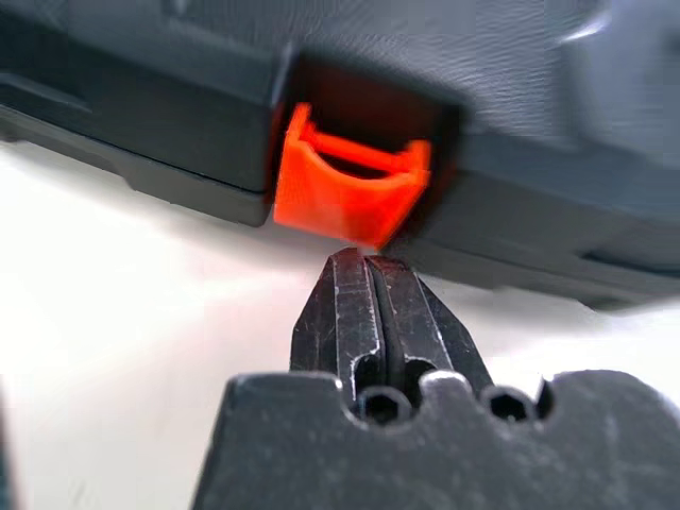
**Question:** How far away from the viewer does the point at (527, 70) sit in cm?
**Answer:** 8cm

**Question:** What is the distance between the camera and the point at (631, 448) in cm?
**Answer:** 4cm

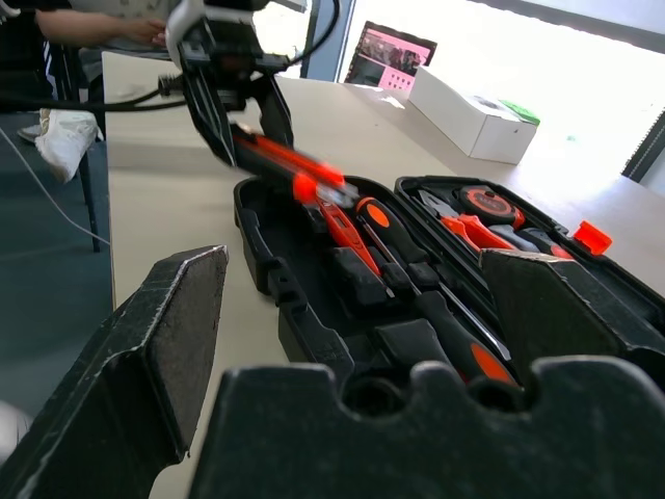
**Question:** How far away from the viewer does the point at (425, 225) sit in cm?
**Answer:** 33cm

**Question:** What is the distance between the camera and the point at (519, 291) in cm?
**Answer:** 8cm

